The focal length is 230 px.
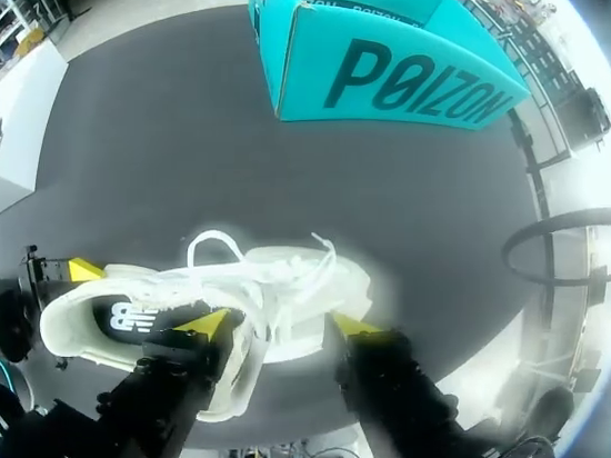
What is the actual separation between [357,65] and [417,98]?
4.35 inches

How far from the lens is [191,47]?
0.246 meters

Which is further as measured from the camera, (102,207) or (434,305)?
(434,305)

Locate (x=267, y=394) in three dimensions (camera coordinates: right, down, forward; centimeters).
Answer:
(-3.8, 18.5, 21.3)

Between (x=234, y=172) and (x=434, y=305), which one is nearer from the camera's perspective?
(x=234, y=172)

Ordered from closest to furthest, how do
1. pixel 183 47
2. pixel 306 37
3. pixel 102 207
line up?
pixel 306 37 < pixel 102 207 < pixel 183 47

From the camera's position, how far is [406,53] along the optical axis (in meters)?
0.158

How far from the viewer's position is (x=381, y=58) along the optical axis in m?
0.165

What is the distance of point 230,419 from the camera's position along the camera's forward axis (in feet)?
0.650

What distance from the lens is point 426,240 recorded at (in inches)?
10.84

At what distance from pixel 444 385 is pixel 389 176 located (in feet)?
1.095

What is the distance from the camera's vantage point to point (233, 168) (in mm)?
237

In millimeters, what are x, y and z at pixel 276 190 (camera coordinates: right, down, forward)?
(-31, -40, 243)

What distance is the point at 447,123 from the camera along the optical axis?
12.18 inches

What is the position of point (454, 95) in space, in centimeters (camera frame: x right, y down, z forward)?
(20.2, -17.2, 22.5)

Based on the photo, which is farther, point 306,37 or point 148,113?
point 148,113

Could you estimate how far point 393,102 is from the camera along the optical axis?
24.5cm

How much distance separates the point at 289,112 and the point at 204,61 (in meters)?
0.161

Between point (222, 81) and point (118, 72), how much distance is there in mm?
195

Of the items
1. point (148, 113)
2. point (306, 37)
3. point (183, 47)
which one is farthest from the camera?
point (183, 47)

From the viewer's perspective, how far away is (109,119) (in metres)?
0.209

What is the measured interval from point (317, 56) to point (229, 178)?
151mm

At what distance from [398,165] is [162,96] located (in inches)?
12.70
